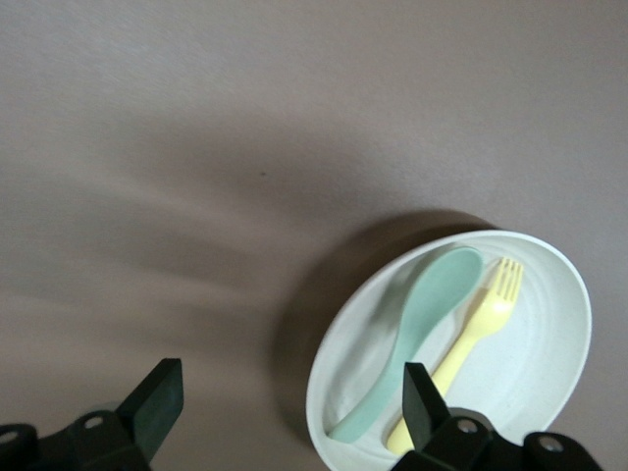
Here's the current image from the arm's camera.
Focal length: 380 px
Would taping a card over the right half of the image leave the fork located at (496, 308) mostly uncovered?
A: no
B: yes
A
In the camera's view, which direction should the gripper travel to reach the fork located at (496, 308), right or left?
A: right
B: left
A
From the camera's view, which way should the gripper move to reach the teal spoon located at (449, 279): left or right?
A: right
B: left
A
